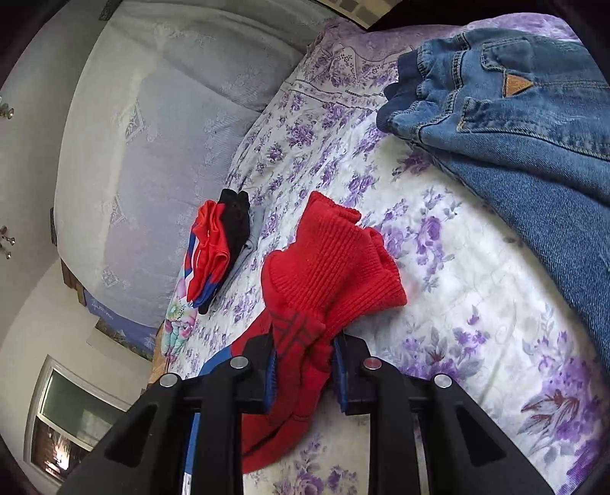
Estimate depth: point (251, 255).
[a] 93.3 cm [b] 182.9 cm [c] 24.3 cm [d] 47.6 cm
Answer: [d]
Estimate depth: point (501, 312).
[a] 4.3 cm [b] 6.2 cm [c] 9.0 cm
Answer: [b]
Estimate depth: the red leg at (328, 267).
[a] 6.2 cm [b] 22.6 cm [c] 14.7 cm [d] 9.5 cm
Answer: [d]
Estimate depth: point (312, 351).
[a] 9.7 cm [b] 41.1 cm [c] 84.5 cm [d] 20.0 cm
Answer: [a]
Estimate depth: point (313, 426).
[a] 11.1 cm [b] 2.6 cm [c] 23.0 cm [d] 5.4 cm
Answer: [a]
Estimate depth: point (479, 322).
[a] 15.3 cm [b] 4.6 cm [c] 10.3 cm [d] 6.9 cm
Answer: [d]
